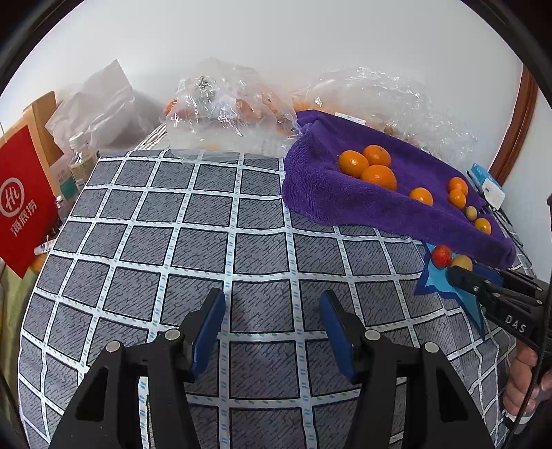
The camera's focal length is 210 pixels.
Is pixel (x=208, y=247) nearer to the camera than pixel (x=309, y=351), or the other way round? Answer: Pixel (x=309, y=351).
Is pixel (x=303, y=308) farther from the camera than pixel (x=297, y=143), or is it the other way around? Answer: Pixel (x=297, y=143).
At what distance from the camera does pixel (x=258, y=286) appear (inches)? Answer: 5.0 inches.
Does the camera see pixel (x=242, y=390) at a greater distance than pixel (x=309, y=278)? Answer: No.
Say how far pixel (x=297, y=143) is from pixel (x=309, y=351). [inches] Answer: 5.5 inches.
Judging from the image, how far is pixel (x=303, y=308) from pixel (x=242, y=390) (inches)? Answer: 2.3 inches.
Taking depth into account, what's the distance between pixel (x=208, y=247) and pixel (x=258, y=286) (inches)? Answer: 1.7 inches.
